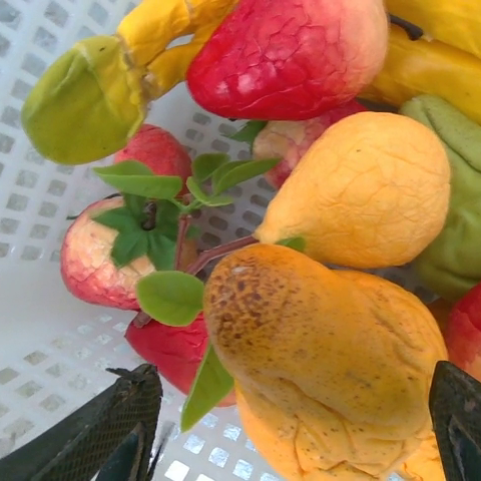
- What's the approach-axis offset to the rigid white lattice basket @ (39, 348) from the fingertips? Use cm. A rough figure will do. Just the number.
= 5
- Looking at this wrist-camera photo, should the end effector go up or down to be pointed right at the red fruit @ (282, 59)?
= up
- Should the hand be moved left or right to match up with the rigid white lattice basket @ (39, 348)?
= left
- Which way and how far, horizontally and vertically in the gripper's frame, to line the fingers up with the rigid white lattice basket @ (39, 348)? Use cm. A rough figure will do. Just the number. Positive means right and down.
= [-10, 4]
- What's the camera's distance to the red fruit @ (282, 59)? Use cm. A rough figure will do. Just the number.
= 12
